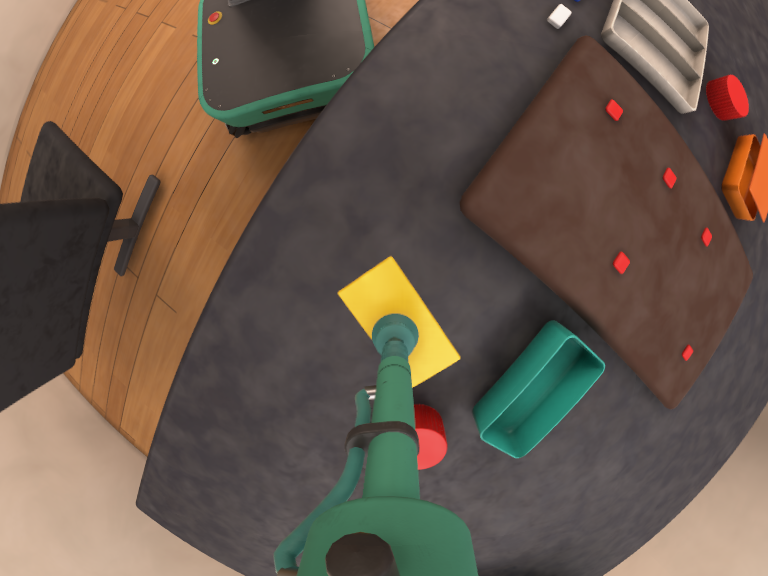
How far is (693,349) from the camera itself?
0.29m

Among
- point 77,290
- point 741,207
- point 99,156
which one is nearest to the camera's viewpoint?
point 741,207

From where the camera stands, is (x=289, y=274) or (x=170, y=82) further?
(x=170, y=82)

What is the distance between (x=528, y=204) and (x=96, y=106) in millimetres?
1748

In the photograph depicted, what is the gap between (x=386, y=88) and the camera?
0.900 ft

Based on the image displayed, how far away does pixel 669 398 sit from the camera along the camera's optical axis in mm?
311

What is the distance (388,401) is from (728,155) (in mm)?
564

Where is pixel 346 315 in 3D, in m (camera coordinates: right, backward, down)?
(-0.038, -0.327, 0.028)

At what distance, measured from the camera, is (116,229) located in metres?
0.86

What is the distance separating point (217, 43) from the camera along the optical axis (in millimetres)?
650

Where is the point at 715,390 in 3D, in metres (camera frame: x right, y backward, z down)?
(0.573, -0.338, 0.177)

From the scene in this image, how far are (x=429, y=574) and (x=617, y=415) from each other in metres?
0.45

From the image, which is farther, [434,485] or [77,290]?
[77,290]

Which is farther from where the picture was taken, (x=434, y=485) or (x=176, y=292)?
(x=176, y=292)

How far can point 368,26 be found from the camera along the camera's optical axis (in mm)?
642

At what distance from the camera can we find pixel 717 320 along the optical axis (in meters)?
0.28

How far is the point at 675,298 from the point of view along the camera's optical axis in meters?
0.28

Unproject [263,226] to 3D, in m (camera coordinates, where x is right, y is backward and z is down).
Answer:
(-0.121, -0.309, -0.062)

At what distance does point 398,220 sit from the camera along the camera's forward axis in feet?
1.00

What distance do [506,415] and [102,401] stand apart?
1992 mm

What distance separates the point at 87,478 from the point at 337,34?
2.09 metres

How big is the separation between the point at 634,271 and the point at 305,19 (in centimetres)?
90.1

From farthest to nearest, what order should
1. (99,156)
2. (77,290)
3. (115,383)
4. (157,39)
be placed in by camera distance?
(115,383)
(99,156)
(157,39)
(77,290)
